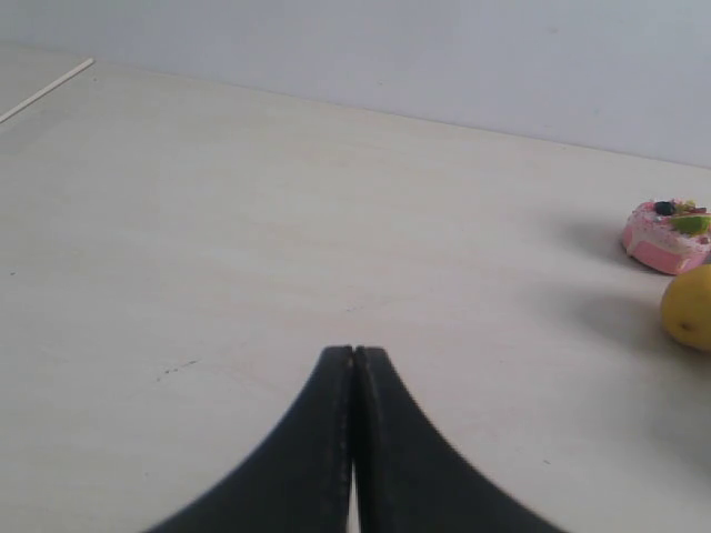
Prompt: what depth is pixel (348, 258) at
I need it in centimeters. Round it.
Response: Roughly 42 centimeters from the viewpoint.

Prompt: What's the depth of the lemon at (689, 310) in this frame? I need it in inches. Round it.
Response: About 14 inches.

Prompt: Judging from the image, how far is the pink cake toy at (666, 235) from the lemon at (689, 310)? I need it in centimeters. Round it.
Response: 9 centimeters

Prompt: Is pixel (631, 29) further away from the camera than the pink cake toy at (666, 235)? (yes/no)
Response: Yes.

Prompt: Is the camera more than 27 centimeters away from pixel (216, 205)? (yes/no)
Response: Yes.

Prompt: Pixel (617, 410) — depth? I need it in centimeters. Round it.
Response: Roughly 33 centimeters.

